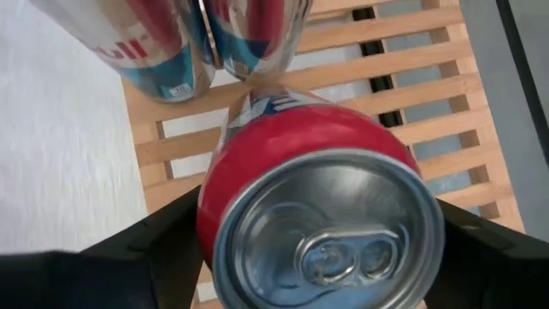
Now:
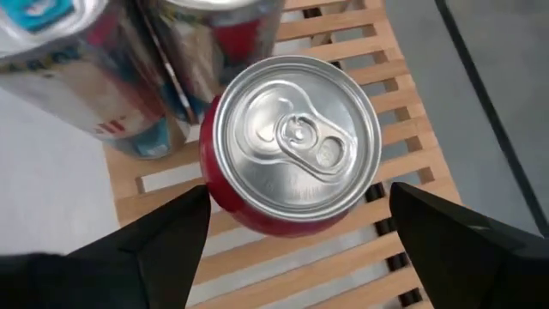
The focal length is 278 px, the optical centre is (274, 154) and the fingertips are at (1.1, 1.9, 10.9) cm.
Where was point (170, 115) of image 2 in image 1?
[195, 50]
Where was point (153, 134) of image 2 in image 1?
[178, 67]
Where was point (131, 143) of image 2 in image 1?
[153, 77]
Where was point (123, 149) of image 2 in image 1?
[141, 86]
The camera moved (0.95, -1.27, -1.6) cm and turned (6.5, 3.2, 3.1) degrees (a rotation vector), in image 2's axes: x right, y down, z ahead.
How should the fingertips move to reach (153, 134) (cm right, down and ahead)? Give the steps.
Same point in image 1: (178, 67)
Lens distortion: small
With the camera's turn undone = (178, 67) rotated by (-6.5, -3.2, -3.1) degrees = (159, 105)
Parallax in y = 105 - 134 = -29 px
Pixels from centre = 105 - 154 = -49 px
Depth = (focal length * move down - pixels from centre * move ahead) / parallax = (278 * (-1.27) - (-49) * (-1.6)) / (-29) = (-353.06 - 78.4) / (-29) = -431.46 / (-29) = 14.9 cm
Right of the camera = (x - centre x) * depth / focal length = (153 - 274) * 14.9 / 278 = -6.5 cm
Down from the camera = (y - centre y) * depth / focal length = (134 - 154) * 14.9 / 278 = -1.1 cm
From the fingertips = (right, down, depth) - fingertips = (-6.5, -1.1, 14.9) - (1.1, 1.9, 10.9) = (-7.6, -3.0, 4.0) cm
Would the fingertips close on that exact spot? no
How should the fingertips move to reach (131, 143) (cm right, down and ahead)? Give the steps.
Same point in image 1: (153, 77)
Lens distortion: small
With the camera's turn undone = (153, 77) rotated by (-6.5, -3.2, -3.1) degrees = (134, 116)
Parallax in y = 116 - 143 = -27 px
Pixels from centre = 116 - 154 = -38 px
Depth = (focal length * move down - pixels from centre * move ahead) / parallax = (278 * (-1.27) - (-38) * (-1.6)) / (-27) = (-353.06 - 60.8) / (-27) = -413.86 / (-27) = 15.3 cm
Right of the camera = (x - centre x) * depth / focal length = (131 - 274) * 15.3 / 278 = -7.9 cm
Down from the camera = (y - centre y) * depth / focal length = (143 - 154) * 15.3 / 278 = -0.6 cm
From the fingertips = (right, down, depth) - fingertips = (-7.9, -0.6, 15.3) - (1.1, 1.9, 10.9) = (-9.0, -2.5, 4.4) cm
Would the fingertips close on that exact spot? no
